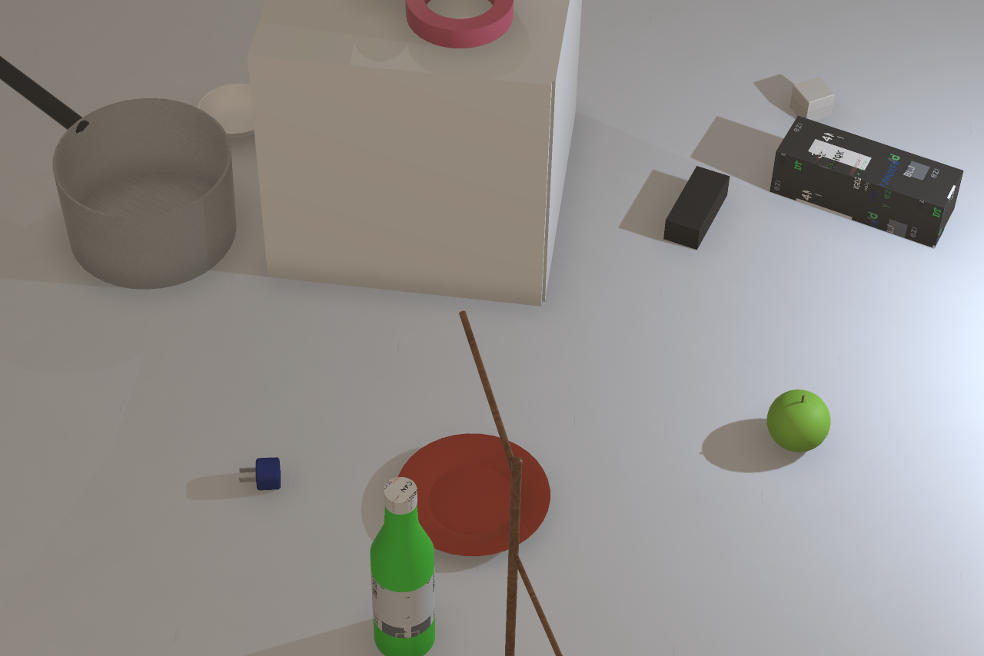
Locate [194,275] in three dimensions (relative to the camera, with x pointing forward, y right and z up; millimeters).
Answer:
(2358, -338, 60)

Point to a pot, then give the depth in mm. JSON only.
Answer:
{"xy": [140, 180], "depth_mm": 2463}

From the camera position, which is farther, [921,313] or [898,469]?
[921,313]

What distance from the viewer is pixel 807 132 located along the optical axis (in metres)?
2.445

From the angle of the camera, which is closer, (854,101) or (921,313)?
(921,313)

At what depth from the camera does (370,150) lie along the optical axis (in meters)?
2.198

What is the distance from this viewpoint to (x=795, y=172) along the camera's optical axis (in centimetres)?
243.1

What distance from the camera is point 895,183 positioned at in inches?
93.97

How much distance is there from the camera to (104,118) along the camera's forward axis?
7.854ft

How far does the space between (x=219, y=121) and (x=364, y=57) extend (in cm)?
46.0

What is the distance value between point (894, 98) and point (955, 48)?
5.35 inches

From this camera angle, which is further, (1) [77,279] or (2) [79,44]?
(2) [79,44]

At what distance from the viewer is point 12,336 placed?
2.297 m

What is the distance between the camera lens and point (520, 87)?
2107mm

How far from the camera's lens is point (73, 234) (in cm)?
233.7

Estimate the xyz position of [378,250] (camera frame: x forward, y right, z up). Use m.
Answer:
(2.308, -0.126, 0.087)

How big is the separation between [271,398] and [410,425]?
0.511 ft

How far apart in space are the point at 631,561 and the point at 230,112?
0.819 meters
